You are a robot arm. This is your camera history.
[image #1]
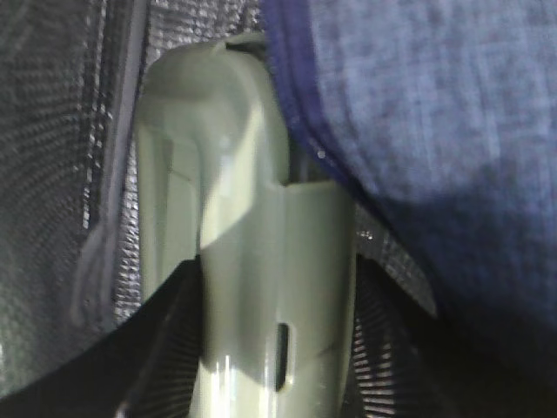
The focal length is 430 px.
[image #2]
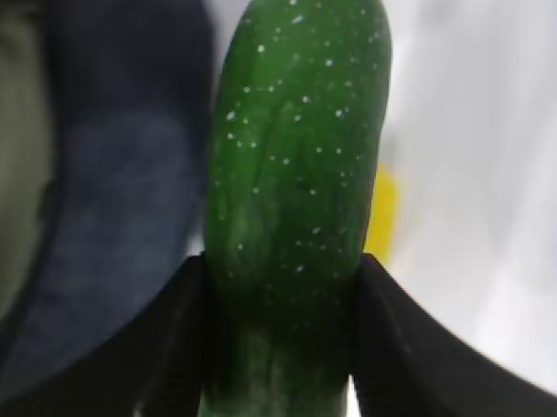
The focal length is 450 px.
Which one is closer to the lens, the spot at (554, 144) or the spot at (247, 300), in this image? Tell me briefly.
It looks like the spot at (247, 300) is nearer.

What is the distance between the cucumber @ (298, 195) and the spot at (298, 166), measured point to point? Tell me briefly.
About 0.006 metres apart.

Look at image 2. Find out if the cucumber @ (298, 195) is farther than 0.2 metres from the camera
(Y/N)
N

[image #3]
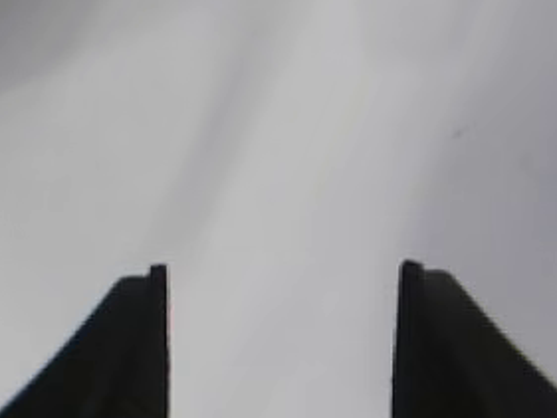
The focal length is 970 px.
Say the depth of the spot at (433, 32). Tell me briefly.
Around 0.297 metres.

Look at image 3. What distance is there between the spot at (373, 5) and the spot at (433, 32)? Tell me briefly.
About 0.021 metres, straight-line.

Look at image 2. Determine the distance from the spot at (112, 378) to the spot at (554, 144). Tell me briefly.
It's about 0.195 metres.

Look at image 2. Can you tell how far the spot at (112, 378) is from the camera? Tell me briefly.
Around 0.068 metres.

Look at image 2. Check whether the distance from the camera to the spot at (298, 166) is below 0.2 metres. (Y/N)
Y

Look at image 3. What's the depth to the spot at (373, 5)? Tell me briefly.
0.294 metres from the camera.

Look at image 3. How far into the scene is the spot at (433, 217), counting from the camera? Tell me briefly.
Somewhere near 0.308 metres.

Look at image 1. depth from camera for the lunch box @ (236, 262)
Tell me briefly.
I'd say 0.093 metres.

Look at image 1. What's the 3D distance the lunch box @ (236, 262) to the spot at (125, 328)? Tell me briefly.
0.025 metres

